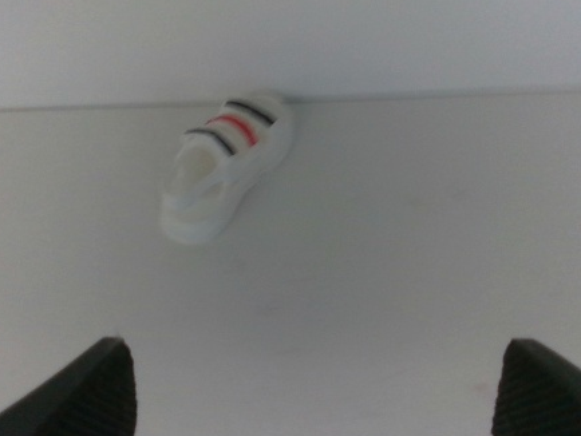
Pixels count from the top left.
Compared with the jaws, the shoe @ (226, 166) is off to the left.
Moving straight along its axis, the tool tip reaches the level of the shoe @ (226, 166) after 28.1 cm.
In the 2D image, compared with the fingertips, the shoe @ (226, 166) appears higher.
